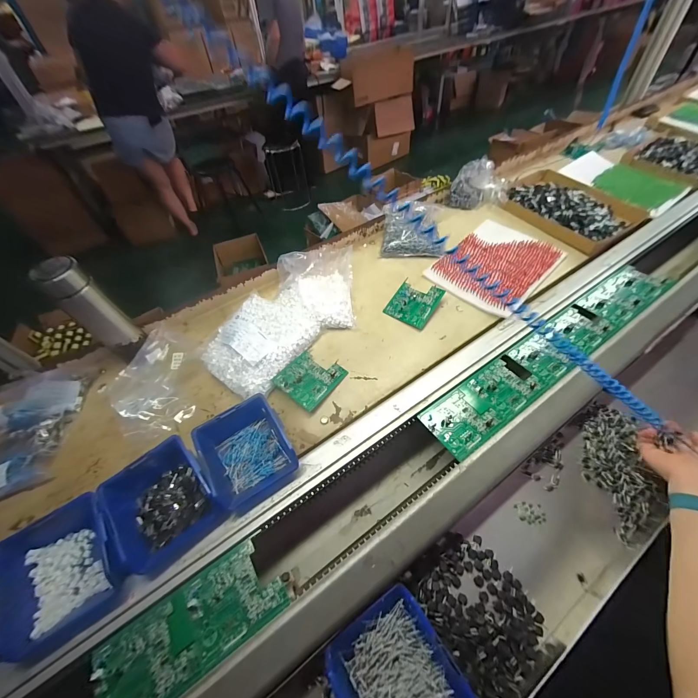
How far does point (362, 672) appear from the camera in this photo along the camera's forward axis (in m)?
0.339

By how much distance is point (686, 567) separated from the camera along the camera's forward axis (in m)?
0.313

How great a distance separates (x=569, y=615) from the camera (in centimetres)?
37.3

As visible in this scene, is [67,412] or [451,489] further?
[67,412]

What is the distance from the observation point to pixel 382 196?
1780mm

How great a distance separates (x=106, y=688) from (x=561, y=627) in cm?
53.4

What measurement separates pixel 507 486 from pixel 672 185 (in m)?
1.032

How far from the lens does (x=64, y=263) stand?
41.2 cm

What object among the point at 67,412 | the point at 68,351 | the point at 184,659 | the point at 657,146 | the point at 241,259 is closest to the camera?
the point at 184,659

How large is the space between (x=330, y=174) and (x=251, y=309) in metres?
2.280

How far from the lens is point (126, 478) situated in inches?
16.57

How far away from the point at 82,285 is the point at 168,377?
7.52 inches

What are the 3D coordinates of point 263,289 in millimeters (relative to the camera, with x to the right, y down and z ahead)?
(-193, -134, 674)

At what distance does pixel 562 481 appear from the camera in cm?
46.2

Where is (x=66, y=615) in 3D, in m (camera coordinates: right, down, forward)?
(-0.356, 0.336, 0.376)

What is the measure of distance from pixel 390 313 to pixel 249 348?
0.297 meters

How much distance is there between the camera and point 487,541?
42.3 cm

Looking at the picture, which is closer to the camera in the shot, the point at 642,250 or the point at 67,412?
the point at 67,412

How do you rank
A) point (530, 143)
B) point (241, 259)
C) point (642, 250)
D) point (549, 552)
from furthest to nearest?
point (530, 143) > point (241, 259) > point (642, 250) > point (549, 552)

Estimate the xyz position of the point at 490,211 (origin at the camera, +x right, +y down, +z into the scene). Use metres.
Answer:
(0.395, -0.383, 0.833)

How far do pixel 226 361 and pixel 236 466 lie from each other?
0.190 meters

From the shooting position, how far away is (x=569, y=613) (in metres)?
0.374
